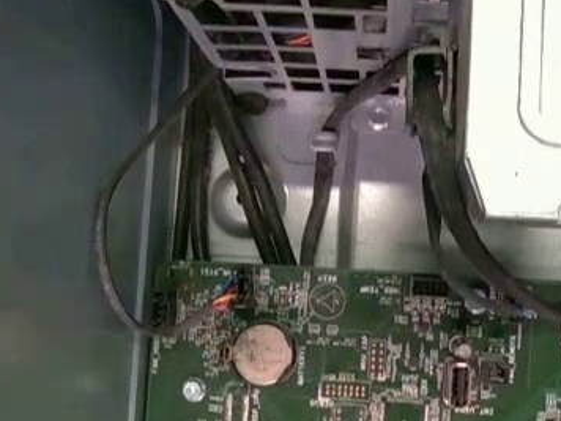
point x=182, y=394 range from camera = 21.5 centimeters
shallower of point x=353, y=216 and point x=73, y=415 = Point x=73, y=415
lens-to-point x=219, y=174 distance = 24.0 centimeters
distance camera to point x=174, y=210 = 23.9 centimeters
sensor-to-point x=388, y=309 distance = 20.8 centimeters
